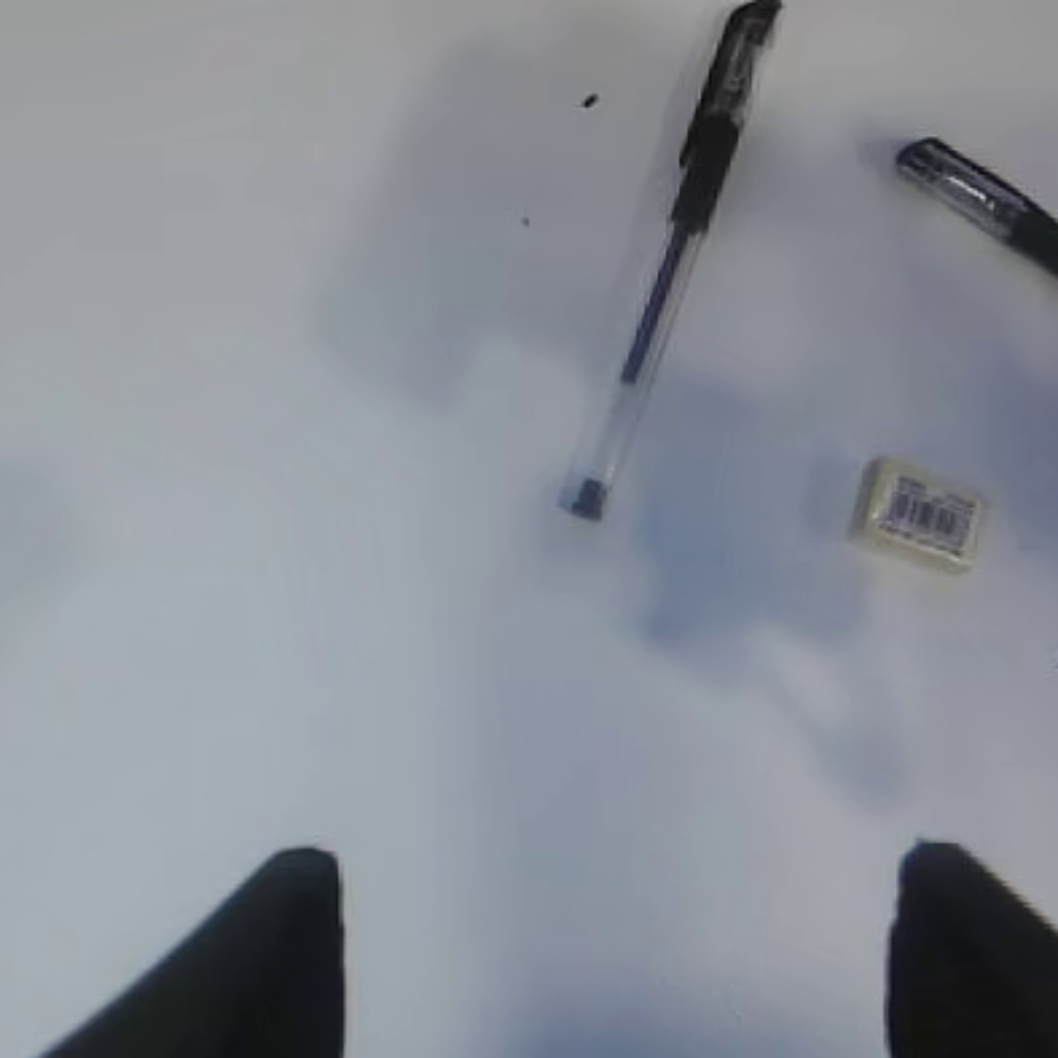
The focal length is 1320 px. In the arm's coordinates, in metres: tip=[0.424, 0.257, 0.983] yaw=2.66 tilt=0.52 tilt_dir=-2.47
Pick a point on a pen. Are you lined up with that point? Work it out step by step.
Pen: pixel (672, 264)
Going straight down, the gripper lands at: (418, 806)
Error right in the picture ≈ 0.064 m
Error up in the picture ≈ 0.141 m
Picture right, in the arm's axes = (cos(yaw), sin(yaw)) = (cos(2.66), sin(2.66)) = (-0.886, 0.463)
Picture up, in the arm's axes = (-sin(yaw), cos(yaw)) = (-0.463, -0.886)
Move = error right · picture right + error up · picture up = 0.064 · (-0.886, 0.463) + 0.141 · (-0.463, -0.886) = (-0.122, -0.095) m
New position = tip + move = (0.424, 0.257) + (-0.122, -0.095) = (0.302, 0.162) m
Length of the move = √((-0.122)² + (-0.095)²) = 0.155 m
Lined up (within 0.02 m)? 0.155 ≥ 0.02, so no
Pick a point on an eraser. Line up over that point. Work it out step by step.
Eraser: pixel (919, 503)
Going straight down, the gripper lands at: (418, 806)
Error right in the picture ≈ 0.129 m
Error up in the picture ≈ 0.079 m
Picture right, in the arm's axes = (cos(yaw), sin(yaw)) = (cos(2.66), sin(2.66)) = (-0.886, 0.463)
Picture up, in the arm's axes = (-sin(yaw), cos(yaw)) = (-0.463, -0.886)
Move = error right · picture right + error up · picture up = 0.129 · (-0.886, 0.463) + 0.079 · (-0.463, -0.886) = (-0.151, -0.010) m
New position = tip + move = (0.424, 0.257) + (-0.151, -0.010) = (0.273, 0.247) m
Length of the move = √((-0.151)² + (-0.010)²) = 0.151 m
Lined up before moving (within 0.02 m)? 0.151 ≥ 0.02, so no
